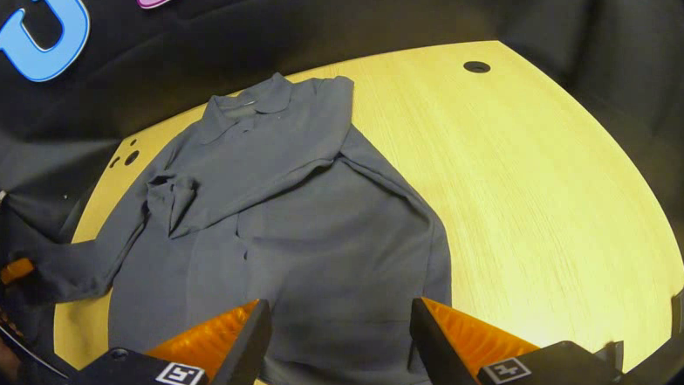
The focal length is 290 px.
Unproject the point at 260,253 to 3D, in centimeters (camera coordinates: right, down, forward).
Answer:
(-7.1, 6.1, 23.3)

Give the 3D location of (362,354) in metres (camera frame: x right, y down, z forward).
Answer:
(0.020, 0.169, 0.217)

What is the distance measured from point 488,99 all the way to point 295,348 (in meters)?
0.486

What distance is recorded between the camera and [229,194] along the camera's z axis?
39.0 centimetres

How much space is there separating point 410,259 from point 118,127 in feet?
2.746

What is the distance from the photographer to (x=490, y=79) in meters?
0.435

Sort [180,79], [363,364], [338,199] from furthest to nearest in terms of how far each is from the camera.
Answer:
[180,79]
[338,199]
[363,364]

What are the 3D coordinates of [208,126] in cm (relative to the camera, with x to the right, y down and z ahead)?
(-29.0, -16.3, 54.2)

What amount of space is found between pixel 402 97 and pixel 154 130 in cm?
65.7

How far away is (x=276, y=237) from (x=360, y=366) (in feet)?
0.637

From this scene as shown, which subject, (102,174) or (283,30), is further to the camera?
(102,174)

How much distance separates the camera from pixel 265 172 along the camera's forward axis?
39.7 centimetres

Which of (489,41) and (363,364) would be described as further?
(489,41)

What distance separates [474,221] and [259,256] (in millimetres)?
227

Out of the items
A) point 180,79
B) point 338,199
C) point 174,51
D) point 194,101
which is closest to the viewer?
point 338,199

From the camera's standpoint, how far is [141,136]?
2.136 ft

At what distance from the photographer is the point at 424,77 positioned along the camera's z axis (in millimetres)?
483

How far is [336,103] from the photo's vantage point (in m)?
0.450

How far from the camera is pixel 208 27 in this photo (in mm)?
400

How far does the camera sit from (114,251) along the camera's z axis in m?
0.366

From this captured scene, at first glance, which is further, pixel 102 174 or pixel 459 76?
pixel 102 174

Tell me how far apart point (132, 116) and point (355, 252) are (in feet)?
2.375

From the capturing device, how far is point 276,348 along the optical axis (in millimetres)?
228
